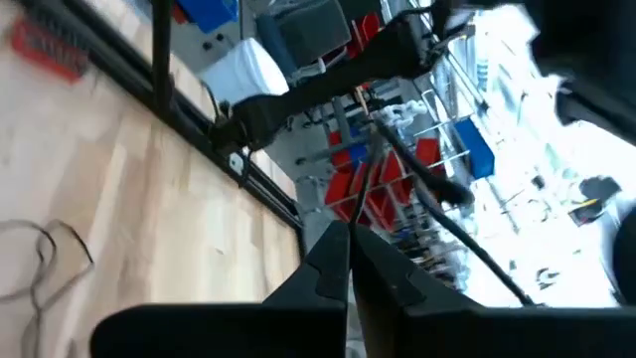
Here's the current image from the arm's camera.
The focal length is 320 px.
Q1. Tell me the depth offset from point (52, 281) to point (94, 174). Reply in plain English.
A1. 7.9 cm.

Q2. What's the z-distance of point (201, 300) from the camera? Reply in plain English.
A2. That's 44.8 cm.

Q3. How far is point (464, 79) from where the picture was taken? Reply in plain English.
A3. About 463.8 cm.

